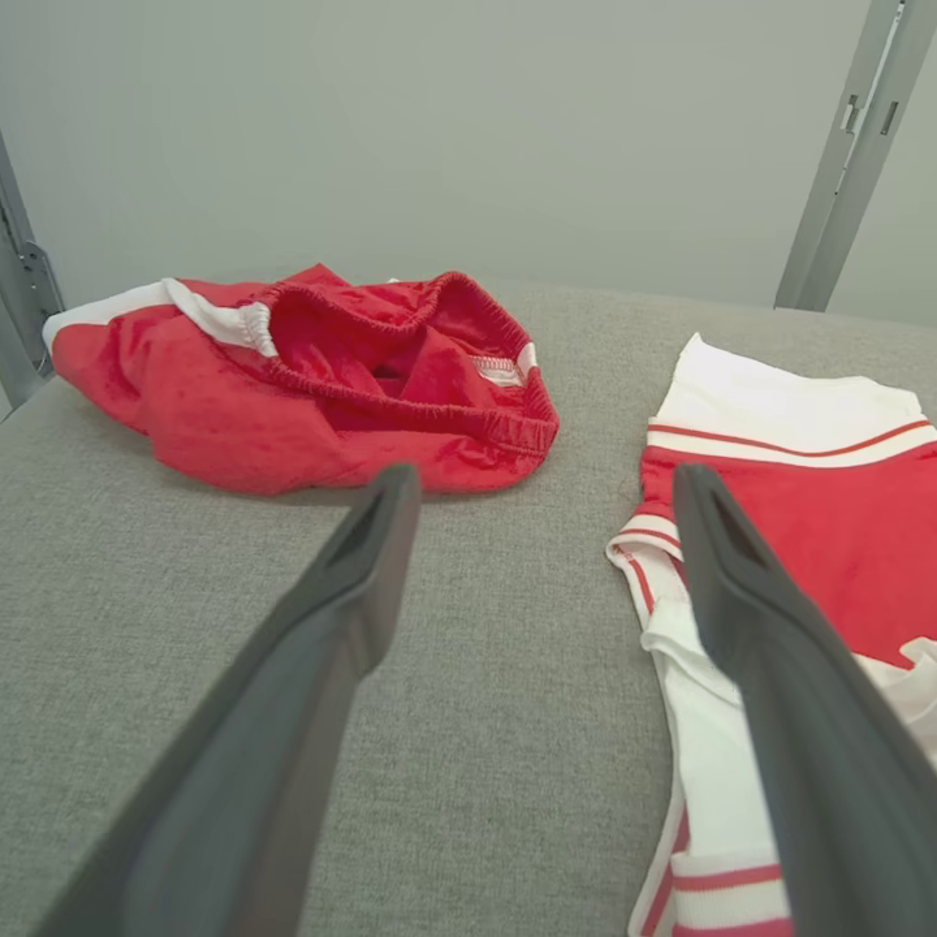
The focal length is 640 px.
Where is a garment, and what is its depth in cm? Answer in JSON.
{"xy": [309, 379], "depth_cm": 28.1}
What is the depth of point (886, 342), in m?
0.475
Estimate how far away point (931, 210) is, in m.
0.756
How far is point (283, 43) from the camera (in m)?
0.674
